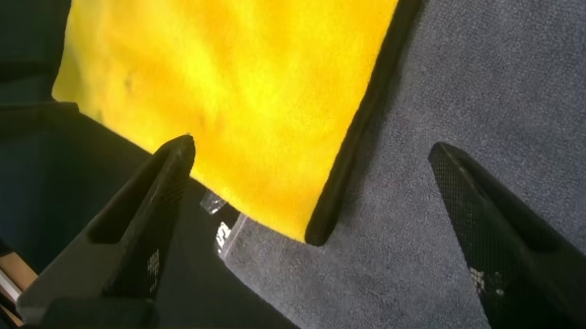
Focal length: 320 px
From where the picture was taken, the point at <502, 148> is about 6.4in away.
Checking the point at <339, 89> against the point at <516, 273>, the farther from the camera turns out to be the point at <339, 89>.
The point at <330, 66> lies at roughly 7.1in from the camera.
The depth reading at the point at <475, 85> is 6.5in.
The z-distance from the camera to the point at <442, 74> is 6.7in.
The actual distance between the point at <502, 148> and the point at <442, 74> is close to 1.9in.
